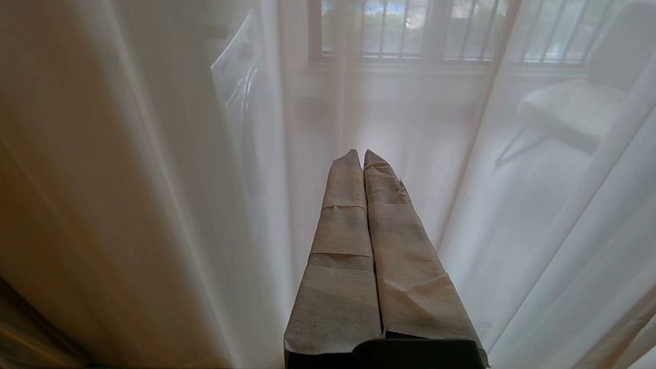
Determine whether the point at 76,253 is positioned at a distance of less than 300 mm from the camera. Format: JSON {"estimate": false}
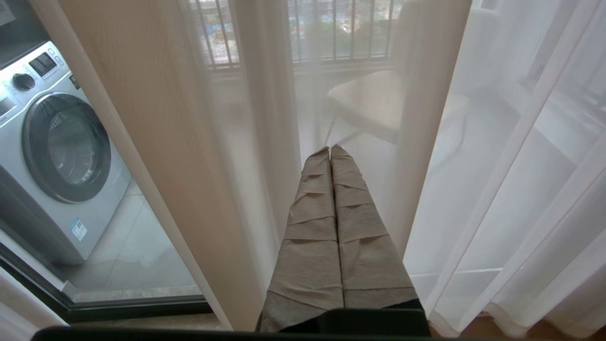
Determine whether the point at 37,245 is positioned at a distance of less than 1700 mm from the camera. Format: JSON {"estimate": true}
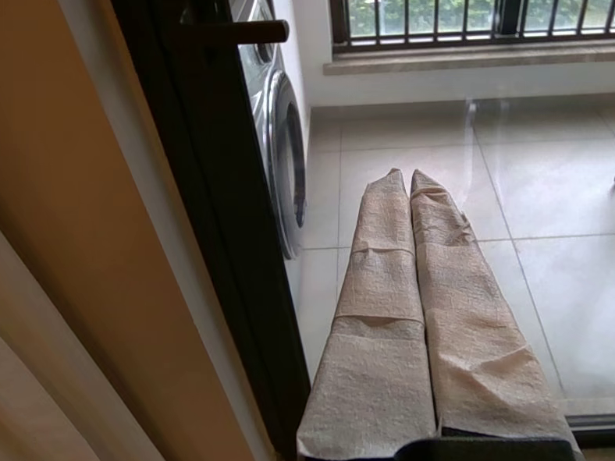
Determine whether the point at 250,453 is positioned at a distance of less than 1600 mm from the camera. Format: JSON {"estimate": true}
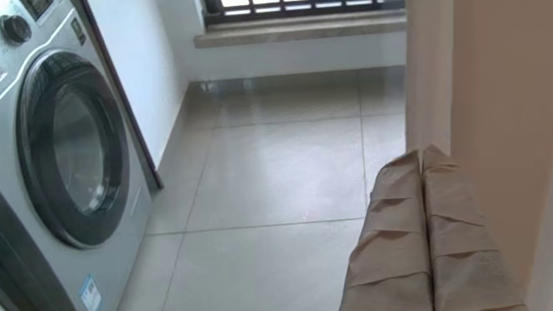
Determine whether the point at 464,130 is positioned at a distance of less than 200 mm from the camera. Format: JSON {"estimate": false}
